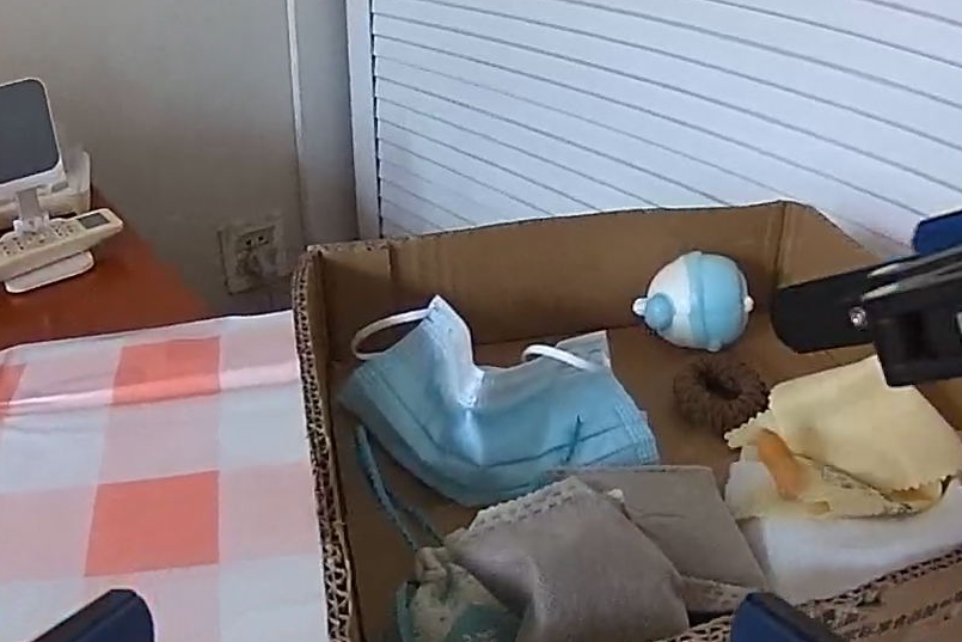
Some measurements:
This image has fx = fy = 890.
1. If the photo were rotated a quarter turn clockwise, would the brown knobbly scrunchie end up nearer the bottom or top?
bottom
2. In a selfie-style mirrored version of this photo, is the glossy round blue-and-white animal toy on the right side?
no
